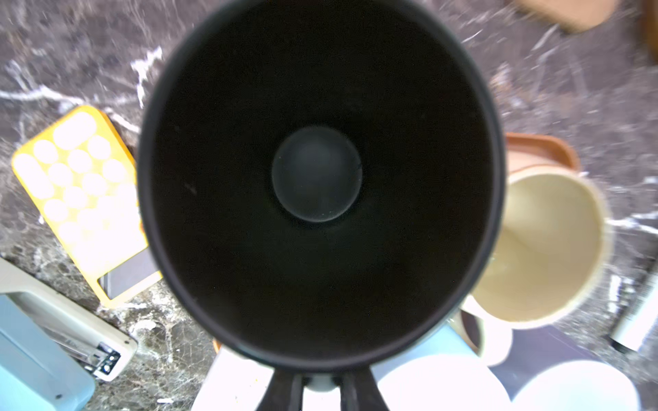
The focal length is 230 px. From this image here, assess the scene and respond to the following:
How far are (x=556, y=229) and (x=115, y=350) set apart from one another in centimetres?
35.7

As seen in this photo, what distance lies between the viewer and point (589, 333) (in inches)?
9.38

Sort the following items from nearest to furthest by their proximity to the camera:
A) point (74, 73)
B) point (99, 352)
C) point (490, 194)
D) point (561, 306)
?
point (490, 194), point (561, 306), point (74, 73), point (99, 352)

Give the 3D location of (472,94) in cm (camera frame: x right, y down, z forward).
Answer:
(3.6, -2.4, 5.4)

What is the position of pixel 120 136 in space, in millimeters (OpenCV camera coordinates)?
(-167, -54, 192)

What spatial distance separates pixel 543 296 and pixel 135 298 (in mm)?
318

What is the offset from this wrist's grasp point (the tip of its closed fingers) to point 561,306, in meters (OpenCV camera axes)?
(0.137, 0.003, 0.036)

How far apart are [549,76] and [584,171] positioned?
8.8 cm

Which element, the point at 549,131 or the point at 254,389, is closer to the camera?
the point at 254,389

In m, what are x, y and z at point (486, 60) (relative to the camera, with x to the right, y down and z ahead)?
(0.138, -0.112, 0.191)

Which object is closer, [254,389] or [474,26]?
[254,389]

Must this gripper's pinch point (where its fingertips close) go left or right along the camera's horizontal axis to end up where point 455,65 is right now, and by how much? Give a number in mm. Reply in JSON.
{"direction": "right", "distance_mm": 32}

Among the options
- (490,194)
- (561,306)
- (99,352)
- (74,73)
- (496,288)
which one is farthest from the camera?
(99,352)

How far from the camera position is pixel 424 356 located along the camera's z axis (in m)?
0.115

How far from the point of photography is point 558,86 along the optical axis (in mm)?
196

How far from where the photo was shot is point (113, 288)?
0.196 m

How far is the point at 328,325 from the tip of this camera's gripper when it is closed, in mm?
25

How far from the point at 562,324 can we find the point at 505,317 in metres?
0.185

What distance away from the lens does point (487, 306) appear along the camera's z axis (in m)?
0.134

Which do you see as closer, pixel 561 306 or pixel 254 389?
pixel 561 306

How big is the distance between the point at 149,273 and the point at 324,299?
18.4 centimetres

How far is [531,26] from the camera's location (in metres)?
0.188

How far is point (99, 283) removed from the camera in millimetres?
195

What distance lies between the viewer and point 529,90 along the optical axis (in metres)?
0.196

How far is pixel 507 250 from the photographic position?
16.6 cm

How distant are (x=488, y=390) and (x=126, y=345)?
285 millimetres

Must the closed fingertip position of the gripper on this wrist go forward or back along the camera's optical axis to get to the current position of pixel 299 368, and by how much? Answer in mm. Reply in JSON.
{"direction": "back", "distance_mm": 33}
